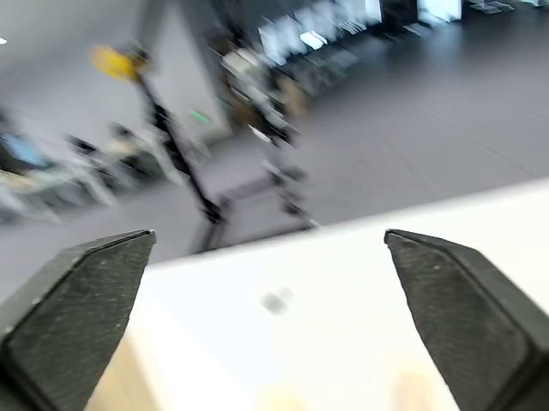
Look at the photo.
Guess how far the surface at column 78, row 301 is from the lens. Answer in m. 0.062 meters
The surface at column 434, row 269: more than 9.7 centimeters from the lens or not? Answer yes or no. no
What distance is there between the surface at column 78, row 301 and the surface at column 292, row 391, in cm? 28.8 centimeters
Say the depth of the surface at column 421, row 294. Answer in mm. 77 millimeters
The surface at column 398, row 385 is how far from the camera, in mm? 256 millimeters
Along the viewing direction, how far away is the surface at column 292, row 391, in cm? 28.6 centimeters
